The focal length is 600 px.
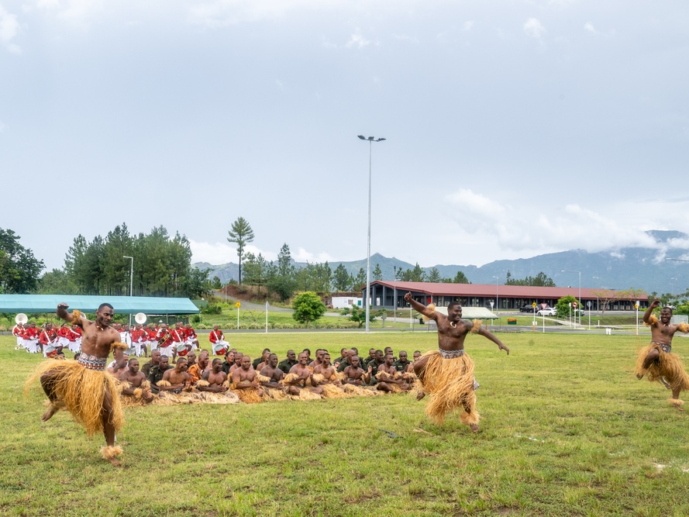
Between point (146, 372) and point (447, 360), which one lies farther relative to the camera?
point (146, 372)

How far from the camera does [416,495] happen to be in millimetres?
6259

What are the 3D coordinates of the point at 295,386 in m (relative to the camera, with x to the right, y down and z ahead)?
(-1.06, 2.77, 13.07)

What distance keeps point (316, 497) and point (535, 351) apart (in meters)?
23.1

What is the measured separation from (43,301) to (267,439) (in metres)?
49.2

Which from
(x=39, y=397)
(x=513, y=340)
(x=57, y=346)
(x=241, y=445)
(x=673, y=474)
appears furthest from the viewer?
(x=513, y=340)

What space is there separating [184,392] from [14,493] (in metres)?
6.10

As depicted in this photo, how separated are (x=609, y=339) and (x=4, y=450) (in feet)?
126

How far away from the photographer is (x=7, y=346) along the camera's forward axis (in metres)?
28.9

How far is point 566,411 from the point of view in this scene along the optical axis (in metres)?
10.9

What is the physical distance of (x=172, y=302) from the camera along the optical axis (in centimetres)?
5771

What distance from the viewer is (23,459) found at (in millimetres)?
7613

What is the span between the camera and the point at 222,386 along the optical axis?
12608 millimetres

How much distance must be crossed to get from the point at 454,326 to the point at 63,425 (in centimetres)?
636

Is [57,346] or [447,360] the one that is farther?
[57,346]

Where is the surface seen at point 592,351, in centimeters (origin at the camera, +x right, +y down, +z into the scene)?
(1146, 430, 2760)

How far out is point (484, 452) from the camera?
787 cm

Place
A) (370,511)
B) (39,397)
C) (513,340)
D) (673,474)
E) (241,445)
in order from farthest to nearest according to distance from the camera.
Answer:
(513,340), (39,397), (241,445), (673,474), (370,511)

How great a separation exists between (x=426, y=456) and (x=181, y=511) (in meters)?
3.28

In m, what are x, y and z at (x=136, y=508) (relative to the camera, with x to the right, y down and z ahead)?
(-2.00, 2.42, 5.85)

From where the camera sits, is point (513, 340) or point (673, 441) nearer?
point (673, 441)

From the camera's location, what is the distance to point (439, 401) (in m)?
9.00

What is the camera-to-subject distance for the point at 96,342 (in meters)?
7.63
